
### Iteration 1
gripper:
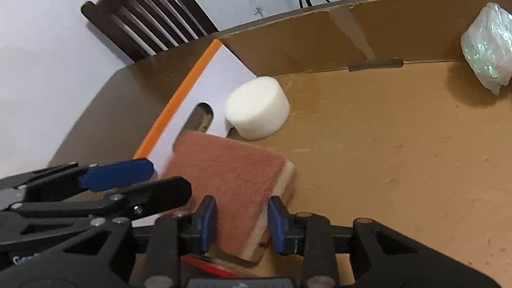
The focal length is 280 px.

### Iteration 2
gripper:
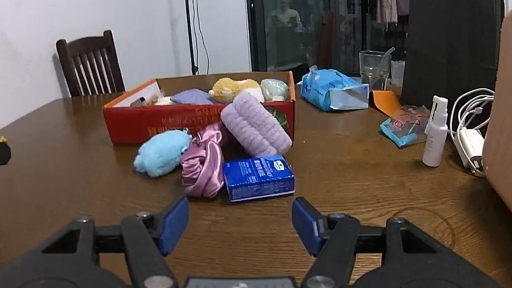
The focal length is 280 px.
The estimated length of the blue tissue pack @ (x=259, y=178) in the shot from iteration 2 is 7.5 cm.
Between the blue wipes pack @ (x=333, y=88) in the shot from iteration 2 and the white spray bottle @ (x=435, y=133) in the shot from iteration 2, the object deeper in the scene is the blue wipes pack.
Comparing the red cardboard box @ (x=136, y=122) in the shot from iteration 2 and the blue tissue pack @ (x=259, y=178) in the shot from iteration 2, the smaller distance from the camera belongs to the blue tissue pack.
